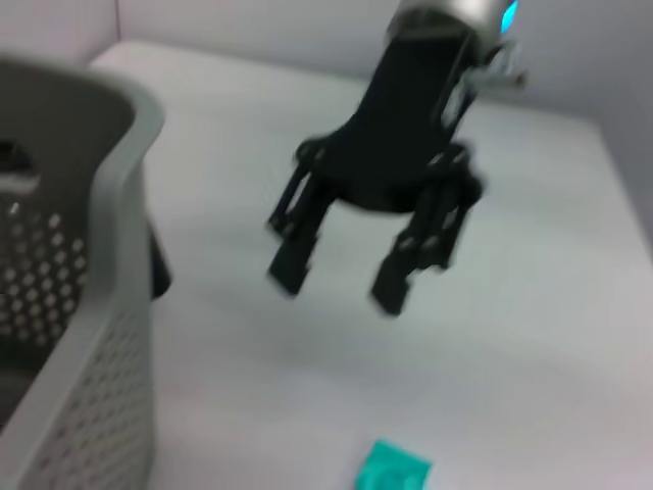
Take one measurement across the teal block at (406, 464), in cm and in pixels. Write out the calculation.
Real span ≈ 3.6 cm
Edges: (362, 464), (432, 464)
Span in the image = 432 - 362 = 70 px
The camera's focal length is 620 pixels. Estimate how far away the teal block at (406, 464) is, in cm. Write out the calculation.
Depth = focal length * real span / span in the image = 620 * 3.6 / 70 = 31.9 cm
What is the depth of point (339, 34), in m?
0.756
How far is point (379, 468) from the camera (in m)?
0.323
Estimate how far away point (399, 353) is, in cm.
40.3
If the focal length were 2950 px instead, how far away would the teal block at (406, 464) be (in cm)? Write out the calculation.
Depth = focal length * real span / span in the image = 2950 * 3.6 / 70 = 151.7 cm
